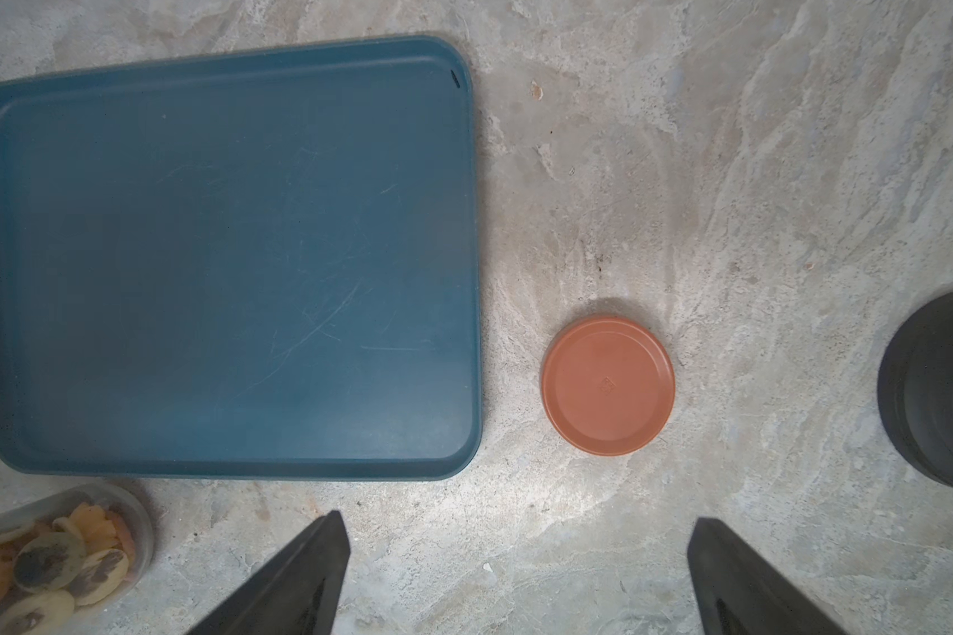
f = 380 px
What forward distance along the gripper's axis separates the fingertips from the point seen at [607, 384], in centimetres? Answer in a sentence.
The axial distance from the jaws to the point seen at [607, 384] is 13.0cm.
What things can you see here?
A blue rectangular tray, a reddish-brown round dish or lid, part of a dark round object, a clear container of yellowish and orange pieces, and two gripper fingers.
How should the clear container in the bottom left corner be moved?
Keep it level to avoid spilling
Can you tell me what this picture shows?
It is a view from above, past two dark gripper fingers, of a few trays, dishes and containers spread out on a mottled grey stone-like surface.
